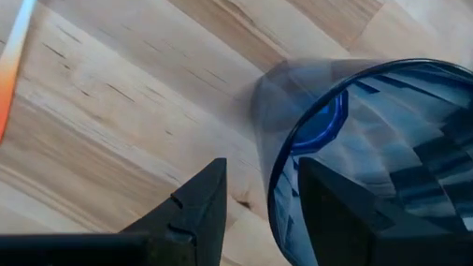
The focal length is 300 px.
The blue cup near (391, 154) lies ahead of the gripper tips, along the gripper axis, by 7.3cm.
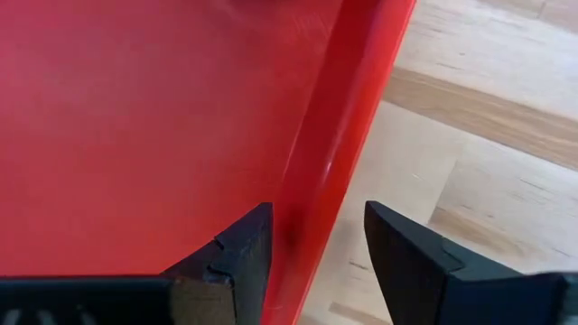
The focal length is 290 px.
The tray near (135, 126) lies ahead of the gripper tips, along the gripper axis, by 2.7cm.
